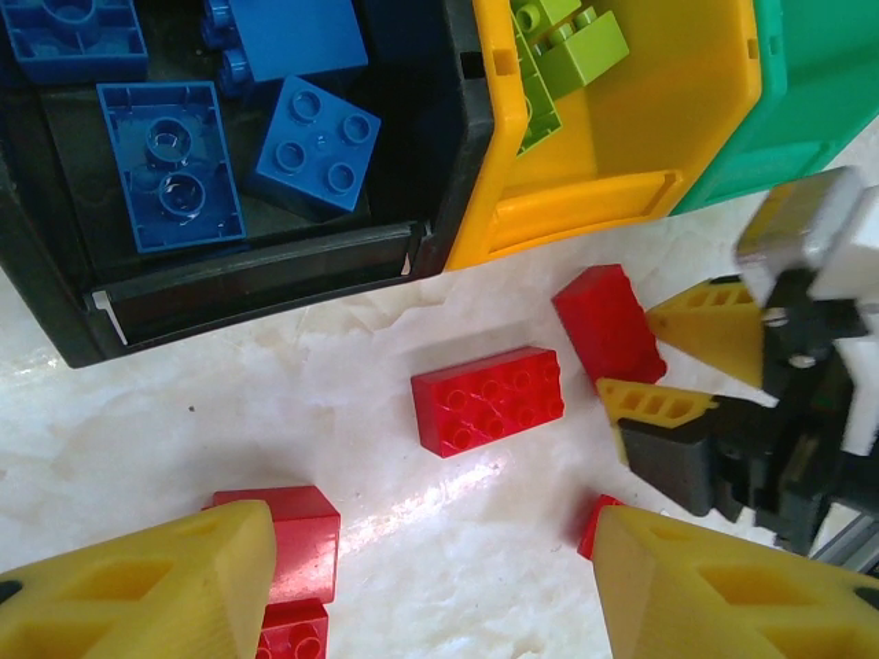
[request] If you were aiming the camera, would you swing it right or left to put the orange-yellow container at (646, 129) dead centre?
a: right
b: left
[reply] a
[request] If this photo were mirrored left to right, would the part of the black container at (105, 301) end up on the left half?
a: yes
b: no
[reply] b
